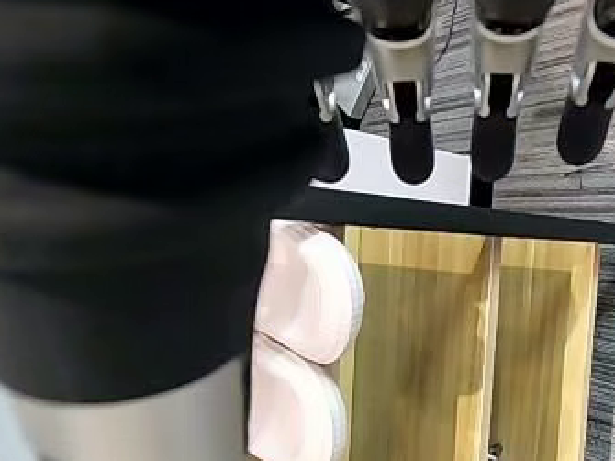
Depth of the surface at (237, 357) from the viewer?
about 6.7 cm
What's the depth to the surface at (393, 269)?
about 59.9 cm
Which is nearer to the camera, would you say: the surface at (186, 76) or the surface at (388, 263)?
the surface at (186, 76)
Which has more distance from the camera: the surface at (525, 67) or the surface at (340, 450)?
the surface at (340, 450)
Estimate the distance from the camera to the surface at (349, 263).
about 37.6 cm
Next, the distance between the surface at (186, 76) and the surface at (237, 357).
about 3.2 cm
how far apart the surface at (525, 67) and the surface at (340, 450)
about 30.4 cm
